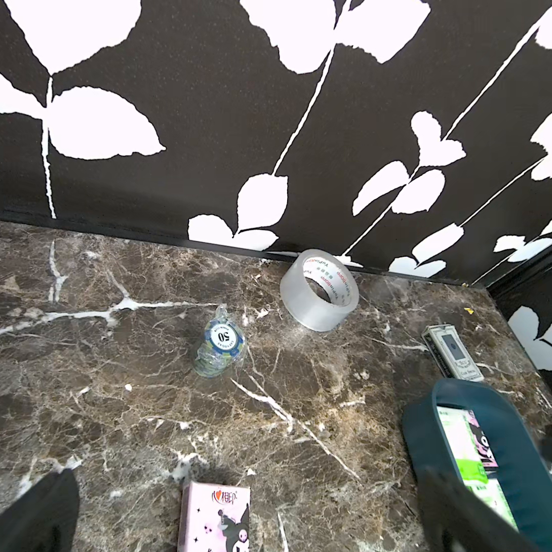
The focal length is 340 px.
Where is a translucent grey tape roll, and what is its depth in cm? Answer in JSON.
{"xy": [318, 313], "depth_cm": 43.5}
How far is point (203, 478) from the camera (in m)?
0.299
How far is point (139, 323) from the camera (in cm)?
35.2
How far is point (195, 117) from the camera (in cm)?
34.4
